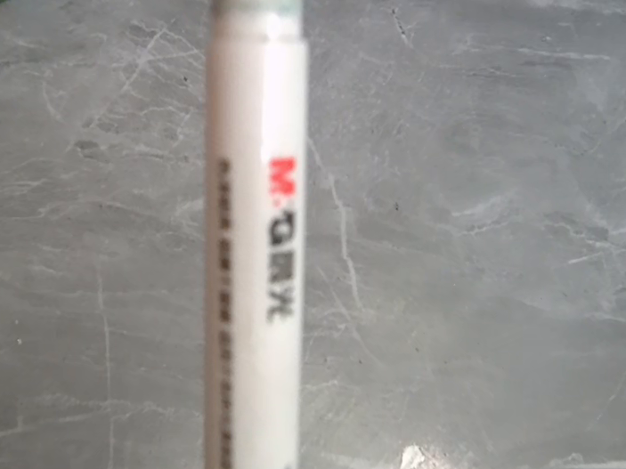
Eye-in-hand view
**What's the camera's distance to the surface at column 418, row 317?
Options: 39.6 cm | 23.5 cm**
23.5 cm

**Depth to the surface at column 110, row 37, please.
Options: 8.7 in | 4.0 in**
8.7 in

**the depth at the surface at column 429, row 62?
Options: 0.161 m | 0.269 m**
0.269 m

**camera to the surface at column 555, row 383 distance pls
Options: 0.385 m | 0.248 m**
0.248 m

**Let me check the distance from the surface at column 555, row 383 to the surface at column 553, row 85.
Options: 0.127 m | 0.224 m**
0.127 m

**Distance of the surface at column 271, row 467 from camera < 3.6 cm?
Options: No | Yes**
No

